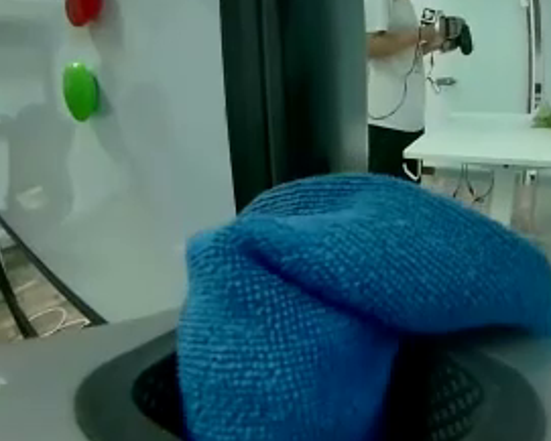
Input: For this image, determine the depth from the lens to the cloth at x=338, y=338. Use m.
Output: The camera is 0.066 m from the cloth at x=338, y=338.
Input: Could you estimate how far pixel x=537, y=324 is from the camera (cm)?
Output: I'd say 6.5 cm.
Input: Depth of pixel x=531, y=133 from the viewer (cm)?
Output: 87.1 cm.
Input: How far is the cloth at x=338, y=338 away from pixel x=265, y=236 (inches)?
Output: Around 1.1 in.
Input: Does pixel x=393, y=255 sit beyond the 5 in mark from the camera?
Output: no
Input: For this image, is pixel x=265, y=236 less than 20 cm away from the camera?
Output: yes
